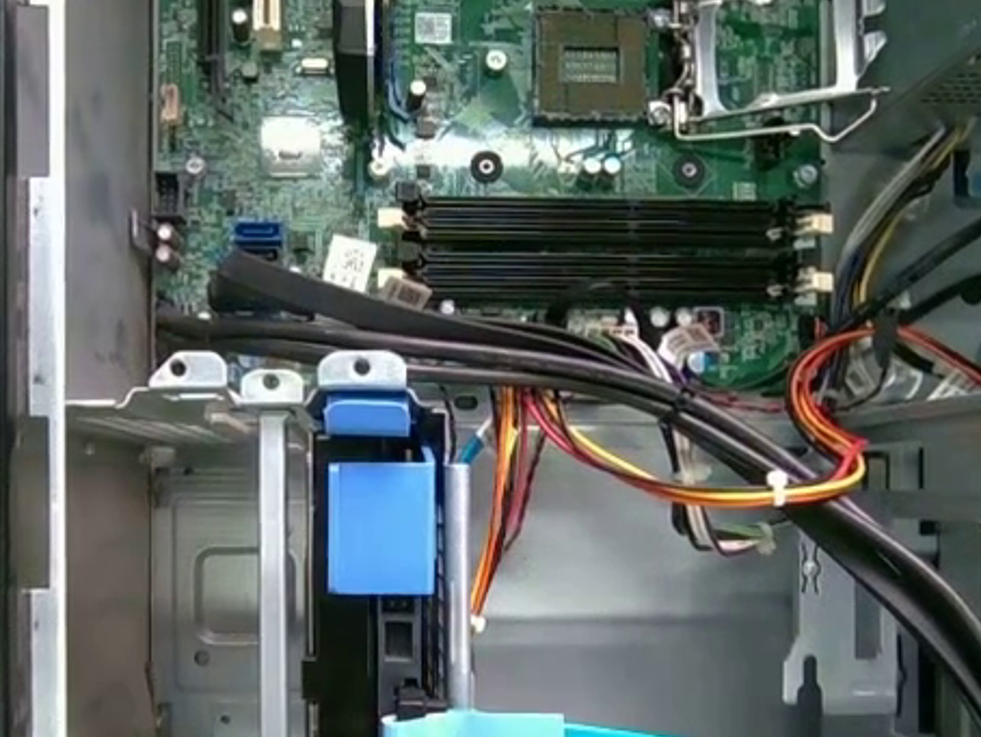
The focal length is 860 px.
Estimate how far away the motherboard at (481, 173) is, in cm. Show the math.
Real size ≈ 24.3 cm
Edge pixels: (153, 167), (819, 180)
Size in pixels = √((819 − 153)² + (180 − 167)²) = 666 px
Depth = focal length × real size / size in pixels = 860 × 24.3 / 666 = 31.4 cm
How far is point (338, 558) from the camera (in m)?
0.168
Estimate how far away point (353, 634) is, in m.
0.173
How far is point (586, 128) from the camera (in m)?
0.311
